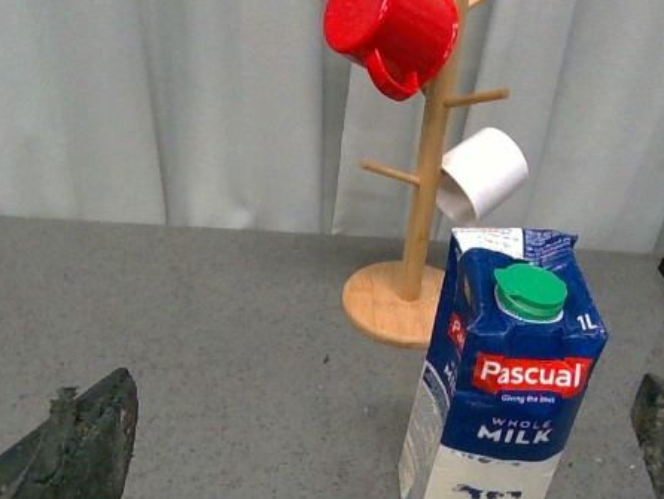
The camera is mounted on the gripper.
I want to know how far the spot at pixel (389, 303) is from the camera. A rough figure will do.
0.58 m
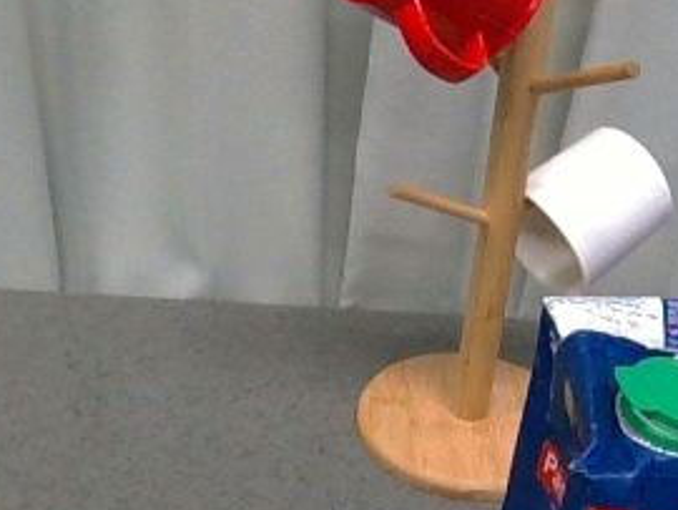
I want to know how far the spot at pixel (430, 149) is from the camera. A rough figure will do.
0.64 m
